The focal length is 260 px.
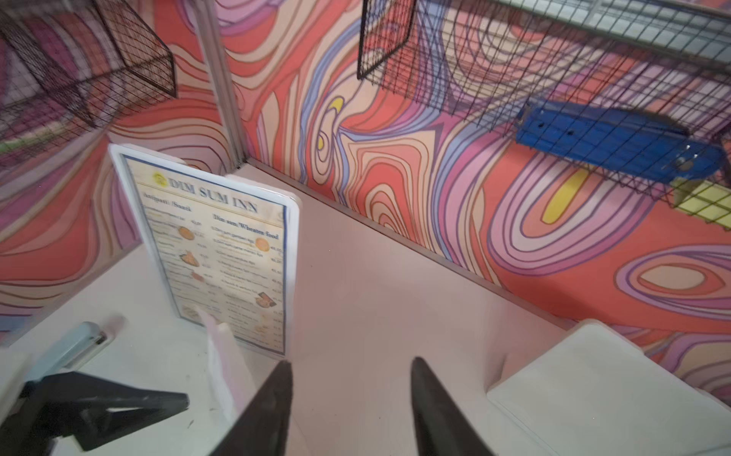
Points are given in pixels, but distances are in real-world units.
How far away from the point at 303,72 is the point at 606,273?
2.236ft

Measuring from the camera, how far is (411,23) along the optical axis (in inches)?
15.56

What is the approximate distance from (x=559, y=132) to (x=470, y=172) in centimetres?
25.9

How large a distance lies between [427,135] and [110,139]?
60.2cm

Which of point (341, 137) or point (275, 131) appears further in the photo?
point (275, 131)

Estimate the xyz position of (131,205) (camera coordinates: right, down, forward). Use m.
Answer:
(-0.297, -0.026, 0.310)

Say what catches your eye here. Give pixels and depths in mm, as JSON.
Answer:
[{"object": "empty white upright holder", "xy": [612, 394], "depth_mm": 340}]

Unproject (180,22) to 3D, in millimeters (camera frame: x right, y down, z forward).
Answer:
(-368, -382, 489)

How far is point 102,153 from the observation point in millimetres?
458

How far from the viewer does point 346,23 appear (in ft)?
1.432

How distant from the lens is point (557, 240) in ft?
1.635

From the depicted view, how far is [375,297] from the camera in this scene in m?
0.538

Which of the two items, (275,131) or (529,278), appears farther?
(275,131)

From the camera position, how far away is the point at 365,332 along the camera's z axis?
489 mm

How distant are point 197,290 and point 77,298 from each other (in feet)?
0.895

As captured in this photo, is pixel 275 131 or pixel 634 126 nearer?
pixel 634 126

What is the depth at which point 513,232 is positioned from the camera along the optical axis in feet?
1.738

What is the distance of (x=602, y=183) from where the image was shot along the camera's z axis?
1.351 ft
